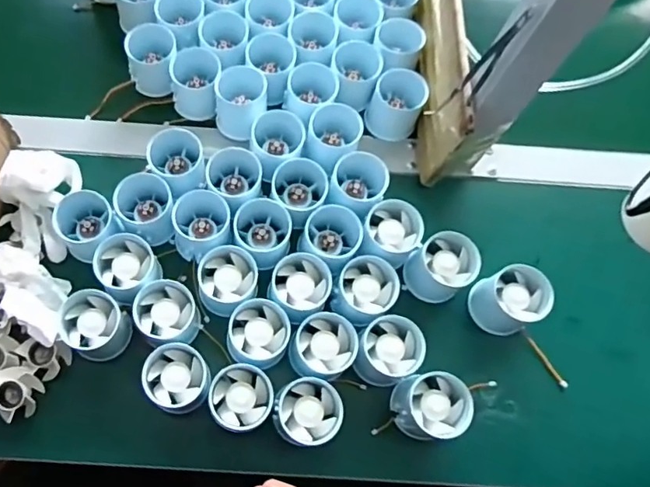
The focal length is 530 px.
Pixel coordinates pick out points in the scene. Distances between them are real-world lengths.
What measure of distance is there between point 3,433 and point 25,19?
2.328ft

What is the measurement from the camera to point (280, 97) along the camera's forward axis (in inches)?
22.00

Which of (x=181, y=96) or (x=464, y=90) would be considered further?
(x=181, y=96)

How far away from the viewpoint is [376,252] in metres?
0.489

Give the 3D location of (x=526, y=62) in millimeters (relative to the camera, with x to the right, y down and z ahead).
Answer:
(149, -136, 429)

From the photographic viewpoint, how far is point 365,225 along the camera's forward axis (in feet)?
1.614

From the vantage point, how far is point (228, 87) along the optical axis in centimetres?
54.4

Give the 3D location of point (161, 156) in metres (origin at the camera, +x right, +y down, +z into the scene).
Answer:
(-0.162, -0.086, 0.505)

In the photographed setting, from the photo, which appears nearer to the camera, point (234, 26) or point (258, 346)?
point (258, 346)

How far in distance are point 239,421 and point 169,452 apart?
3.42 inches

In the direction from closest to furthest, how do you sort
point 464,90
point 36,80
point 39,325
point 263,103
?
point 39,325, point 464,90, point 263,103, point 36,80

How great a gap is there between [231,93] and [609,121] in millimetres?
953

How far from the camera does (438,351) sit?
0.535 m

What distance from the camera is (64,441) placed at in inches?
17.07

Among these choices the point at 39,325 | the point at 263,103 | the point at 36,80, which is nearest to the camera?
the point at 39,325

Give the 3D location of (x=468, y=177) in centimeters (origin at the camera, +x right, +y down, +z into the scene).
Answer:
(14.7, -6.9, 58.6)

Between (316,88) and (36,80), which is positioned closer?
(316,88)

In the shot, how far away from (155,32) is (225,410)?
0.398 m

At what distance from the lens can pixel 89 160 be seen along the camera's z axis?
517 millimetres

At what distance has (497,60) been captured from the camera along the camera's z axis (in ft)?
1.422

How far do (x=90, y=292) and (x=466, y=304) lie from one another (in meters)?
0.351

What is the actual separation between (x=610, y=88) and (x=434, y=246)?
0.898 metres

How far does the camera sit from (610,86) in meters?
1.182
